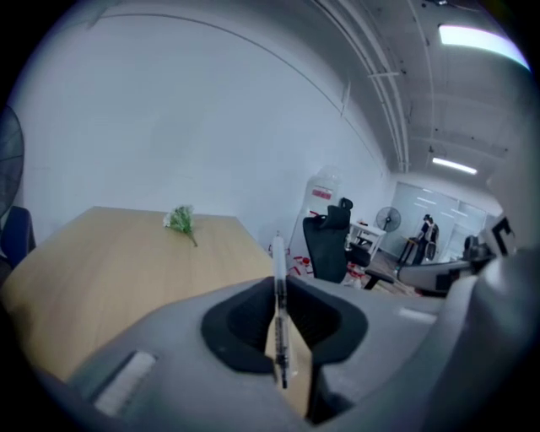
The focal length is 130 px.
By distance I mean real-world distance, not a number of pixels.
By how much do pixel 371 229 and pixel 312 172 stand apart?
1.899 meters

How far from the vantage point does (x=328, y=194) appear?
114.8 cm

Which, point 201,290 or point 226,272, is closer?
point 201,290

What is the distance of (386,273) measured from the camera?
6.734ft

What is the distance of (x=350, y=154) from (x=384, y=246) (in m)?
3.553

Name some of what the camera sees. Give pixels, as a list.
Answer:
- marker [278,257]

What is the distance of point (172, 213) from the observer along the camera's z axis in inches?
21.27

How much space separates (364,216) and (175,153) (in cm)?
349.3

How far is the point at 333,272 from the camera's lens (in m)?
0.862

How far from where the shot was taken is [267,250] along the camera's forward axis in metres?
1.216

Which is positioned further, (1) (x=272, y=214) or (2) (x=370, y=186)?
(2) (x=370, y=186)

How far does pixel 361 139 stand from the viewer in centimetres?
167.6

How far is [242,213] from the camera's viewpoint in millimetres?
988

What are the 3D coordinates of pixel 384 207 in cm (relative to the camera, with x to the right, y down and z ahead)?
(370.5, -28.1, 358.8)

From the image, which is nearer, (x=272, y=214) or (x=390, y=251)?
(x=272, y=214)

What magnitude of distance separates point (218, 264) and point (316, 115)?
1483 millimetres

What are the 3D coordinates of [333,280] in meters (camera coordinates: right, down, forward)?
(0.437, 0.494, 0.855)

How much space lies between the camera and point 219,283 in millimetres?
337
